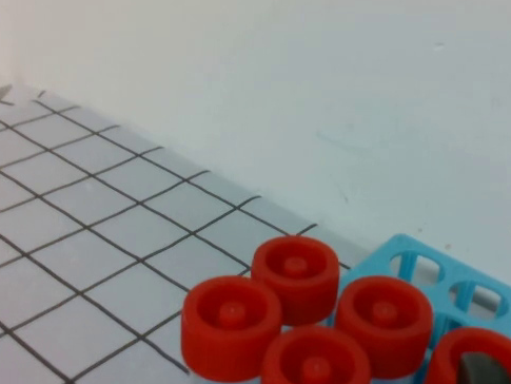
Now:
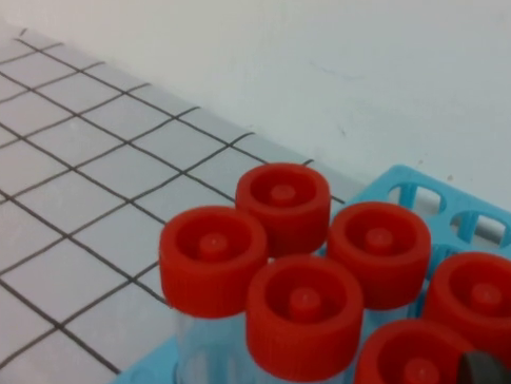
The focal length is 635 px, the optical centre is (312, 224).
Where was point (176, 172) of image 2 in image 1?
[186, 233]
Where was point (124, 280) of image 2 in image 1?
[134, 337]
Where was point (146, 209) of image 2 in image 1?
[157, 268]
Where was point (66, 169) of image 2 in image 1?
[81, 227]
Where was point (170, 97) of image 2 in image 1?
[181, 160]
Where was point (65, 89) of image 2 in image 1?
[81, 150]
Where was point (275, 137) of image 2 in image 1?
[281, 201]
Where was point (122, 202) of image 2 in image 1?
[134, 260]
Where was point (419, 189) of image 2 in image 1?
[419, 258]
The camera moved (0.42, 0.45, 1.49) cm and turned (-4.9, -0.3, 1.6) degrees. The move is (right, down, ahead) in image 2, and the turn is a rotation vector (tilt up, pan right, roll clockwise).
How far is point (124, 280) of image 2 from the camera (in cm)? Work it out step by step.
Match in image 1: (134, 337)
Lens distortion: small
With the camera's turn undone = (134, 337) rotated by (4.9, 0.3, -1.6) degrees = (142, 286)
Parallax in x = 142 − 124 = 18 px
Pixels from centre = 142 − 312 = -170 px
Depth = (focal length × move right − pixels from centre × move ahead) / parallax = (635 × 0.42 − (-170) × 1.49) / 18 = (266.7 − (-253.3)) / 18 = 520 / 18 = 28.9 cm
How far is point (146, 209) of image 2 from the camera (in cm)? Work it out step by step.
Match in image 1: (157, 268)
Lens distortion: small
With the camera's turn undone = (157, 268) rotated by (4.9, 0.3, -1.6) degrees = (161, 218)
Parallax in x = 161 − 146 = 15 px
Pixels from centre = 161 − 312 = -151 px
Depth = (focal length × move right − pixels from centre × move ahead) / parallax = (635 × 0.42 − (-151) × 1.49) / 15 = (266.7 − (-224.99)) / 15 = 491.69 / 15 = 32.8 cm
